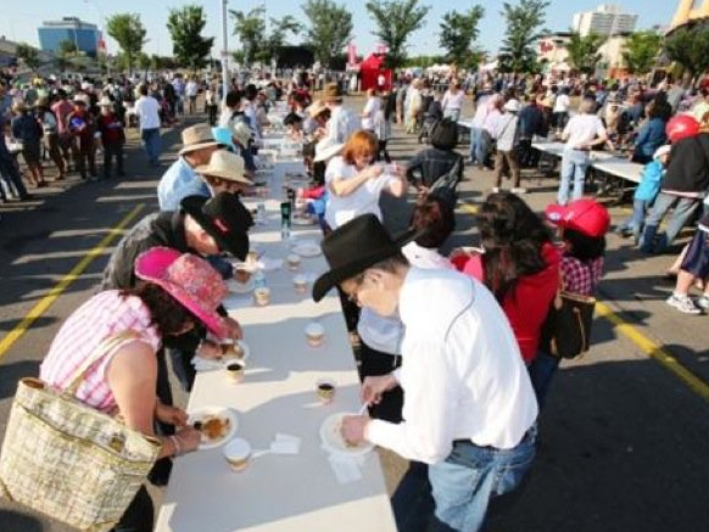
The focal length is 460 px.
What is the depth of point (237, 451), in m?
2.252
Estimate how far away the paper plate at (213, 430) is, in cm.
257.0
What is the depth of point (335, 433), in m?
2.396
